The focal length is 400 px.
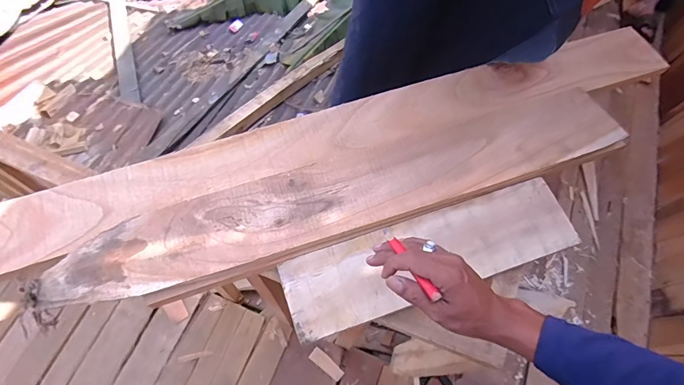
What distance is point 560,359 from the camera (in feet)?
1.229

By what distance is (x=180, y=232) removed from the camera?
22.58 inches

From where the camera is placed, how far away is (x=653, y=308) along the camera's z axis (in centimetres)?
135.2

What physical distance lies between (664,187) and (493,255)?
1.353 meters

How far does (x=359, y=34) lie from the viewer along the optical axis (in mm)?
986

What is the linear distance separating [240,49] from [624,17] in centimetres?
218.5

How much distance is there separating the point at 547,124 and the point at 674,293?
103.7 cm

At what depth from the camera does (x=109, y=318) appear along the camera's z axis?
4.184ft

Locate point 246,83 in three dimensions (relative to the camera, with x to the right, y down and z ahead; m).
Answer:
(-0.589, -0.675, 2.445)

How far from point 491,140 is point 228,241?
0.442m

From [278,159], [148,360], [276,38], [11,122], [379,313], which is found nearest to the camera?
[379,313]

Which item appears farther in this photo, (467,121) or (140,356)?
(140,356)

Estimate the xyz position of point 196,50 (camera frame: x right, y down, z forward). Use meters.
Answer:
(-0.973, -0.947, 2.645)

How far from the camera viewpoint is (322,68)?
2489 millimetres

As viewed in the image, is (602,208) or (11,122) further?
(11,122)

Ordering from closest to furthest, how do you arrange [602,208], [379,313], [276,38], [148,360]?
1. [379,313]
2. [148,360]
3. [602,208]
4. [276,38]

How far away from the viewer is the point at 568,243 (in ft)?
2.009

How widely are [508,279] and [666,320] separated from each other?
1068 mm

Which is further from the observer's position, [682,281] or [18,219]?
[682,281]

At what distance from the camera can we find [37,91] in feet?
7.490

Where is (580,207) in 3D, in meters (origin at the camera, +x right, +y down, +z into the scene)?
(0.898, 0.055, 1.492)

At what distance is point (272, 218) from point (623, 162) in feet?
5.177

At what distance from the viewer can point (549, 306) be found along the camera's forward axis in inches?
52.92
